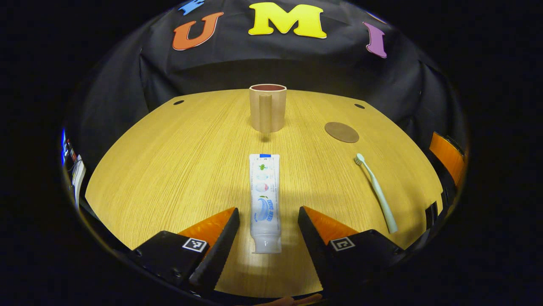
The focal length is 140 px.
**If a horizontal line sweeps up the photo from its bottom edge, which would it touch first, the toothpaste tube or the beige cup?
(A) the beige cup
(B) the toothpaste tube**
B

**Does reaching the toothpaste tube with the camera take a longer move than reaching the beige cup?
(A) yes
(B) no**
B

